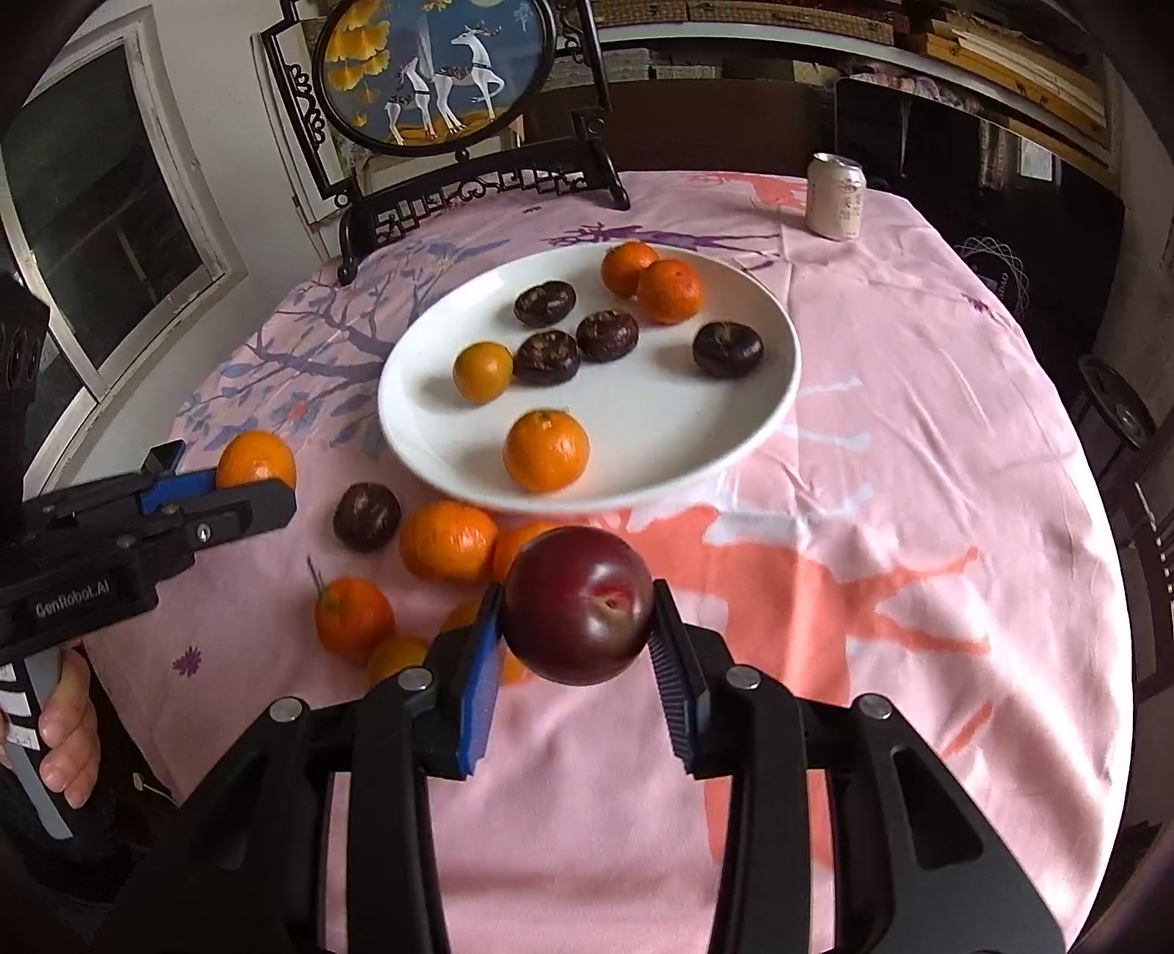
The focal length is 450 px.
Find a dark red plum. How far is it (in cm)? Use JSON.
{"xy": [578, 603], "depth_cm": 9.5}
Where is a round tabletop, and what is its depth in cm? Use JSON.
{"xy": [918, 454], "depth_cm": 20.0}
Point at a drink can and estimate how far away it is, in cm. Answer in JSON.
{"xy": [836, 197], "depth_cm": 33.7}
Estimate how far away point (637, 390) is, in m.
0.258
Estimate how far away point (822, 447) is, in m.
0.217
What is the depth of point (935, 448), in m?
0.199
